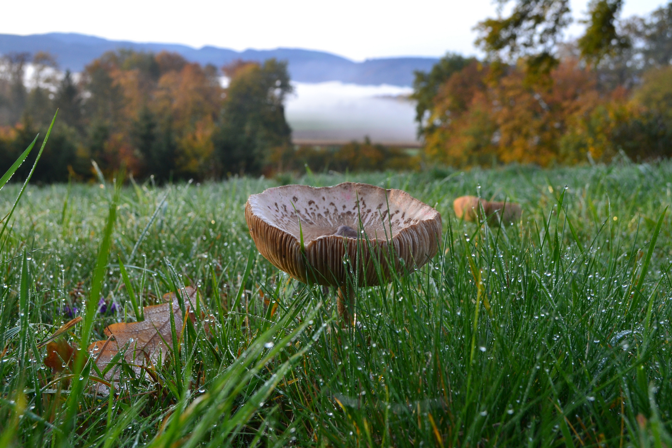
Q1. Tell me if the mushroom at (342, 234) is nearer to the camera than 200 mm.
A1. nope

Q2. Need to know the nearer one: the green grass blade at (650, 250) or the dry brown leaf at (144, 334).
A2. the green grass blade

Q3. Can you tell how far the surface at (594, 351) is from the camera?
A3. ~298 mm

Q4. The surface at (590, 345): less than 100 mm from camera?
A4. nope

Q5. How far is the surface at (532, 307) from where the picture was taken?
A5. ~321 mm

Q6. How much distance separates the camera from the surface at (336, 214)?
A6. ~411 mm

